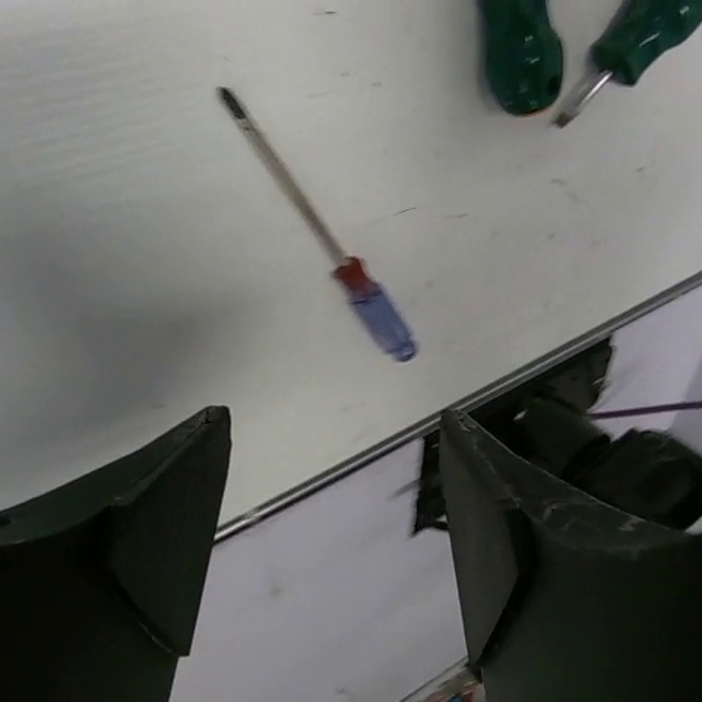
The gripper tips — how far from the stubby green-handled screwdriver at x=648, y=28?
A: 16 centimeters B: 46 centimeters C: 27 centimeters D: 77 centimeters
C
